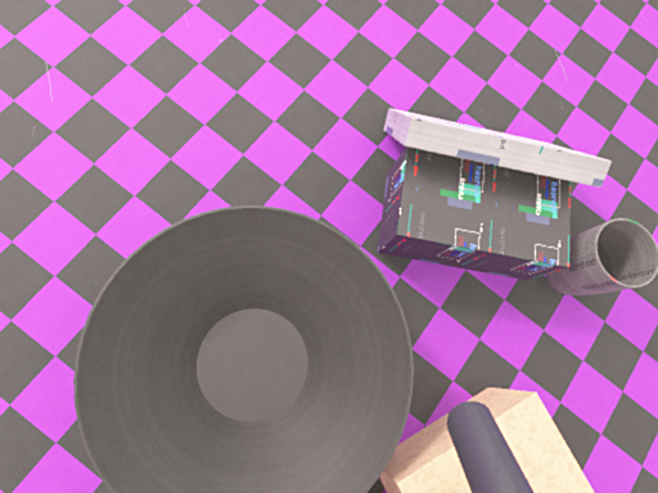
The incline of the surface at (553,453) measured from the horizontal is 0°.
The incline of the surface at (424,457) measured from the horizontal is 89°.
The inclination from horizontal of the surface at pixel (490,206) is 0°.
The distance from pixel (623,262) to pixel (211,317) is 28.2 centimetres.
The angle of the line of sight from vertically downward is 16°.
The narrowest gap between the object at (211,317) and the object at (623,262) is 13.0 centimetres.
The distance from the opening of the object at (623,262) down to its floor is 5.2 centimetres.
